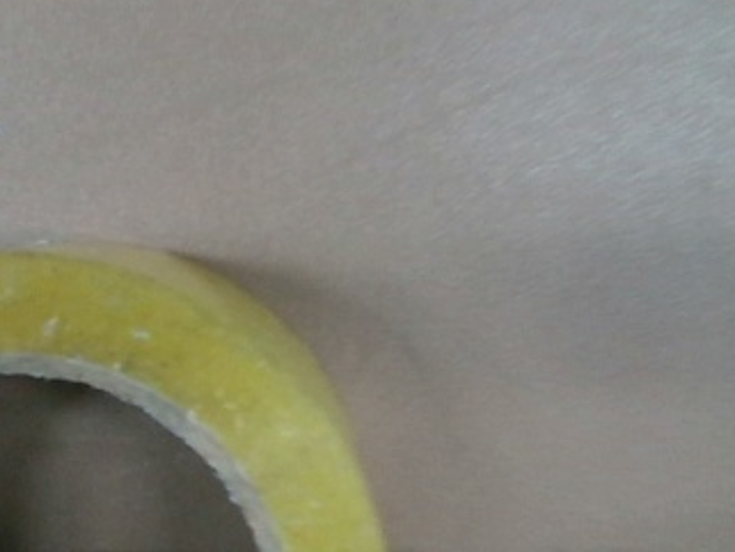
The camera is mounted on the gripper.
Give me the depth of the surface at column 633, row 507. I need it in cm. 17.6 centimetres.
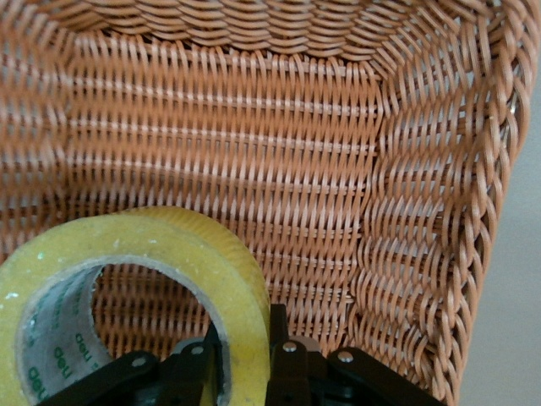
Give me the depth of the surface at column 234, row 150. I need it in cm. 18.4 centimetres.
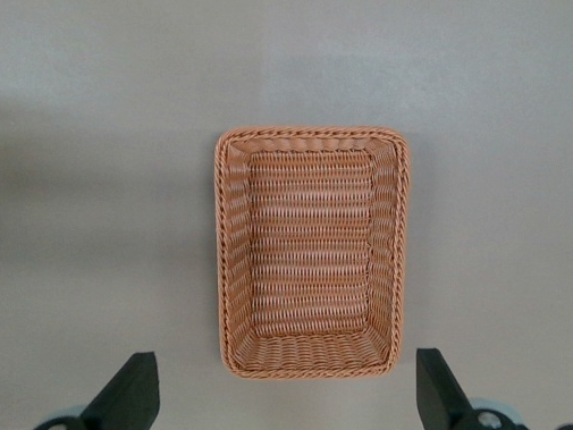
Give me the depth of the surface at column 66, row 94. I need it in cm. 60.4 centimetres.
